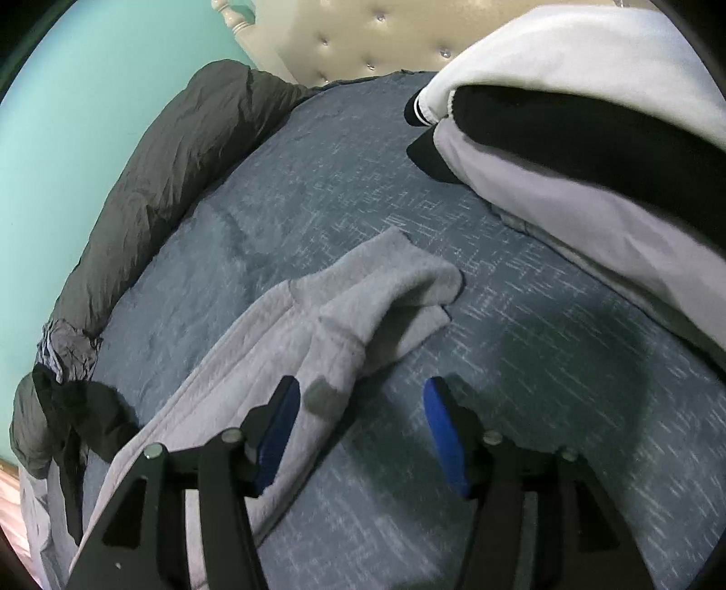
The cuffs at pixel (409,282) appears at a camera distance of 11.4 cm.
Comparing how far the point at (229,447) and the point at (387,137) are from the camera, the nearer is the point at (229,447).
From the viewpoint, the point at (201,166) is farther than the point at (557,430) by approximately 39.3 cm.
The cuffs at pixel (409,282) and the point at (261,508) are 12.2 cm apart.
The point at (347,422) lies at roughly 11.2 cm from the camera.
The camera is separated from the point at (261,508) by 9.8 cm.
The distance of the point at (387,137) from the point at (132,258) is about 61.5 cm.
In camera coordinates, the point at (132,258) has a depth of 47.6 cm.
